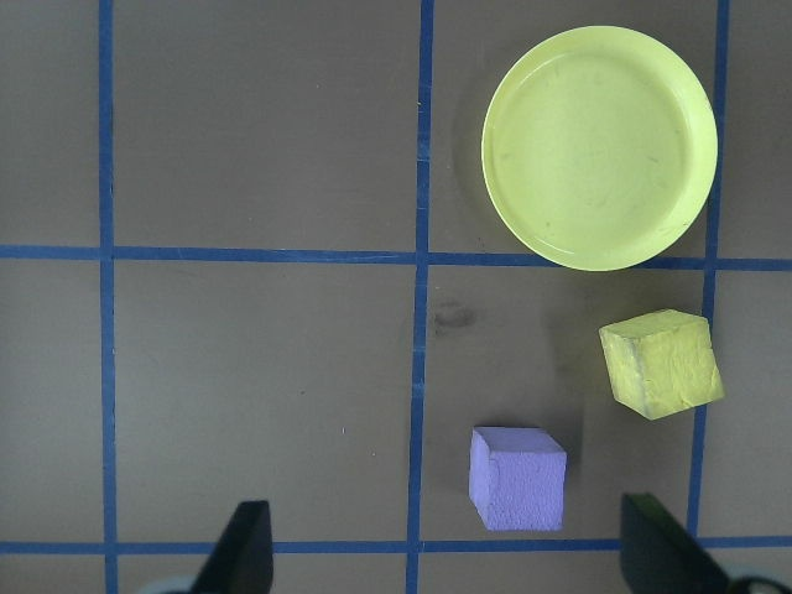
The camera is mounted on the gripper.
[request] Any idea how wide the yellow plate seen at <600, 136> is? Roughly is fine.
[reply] It's about 18 centimetres across.
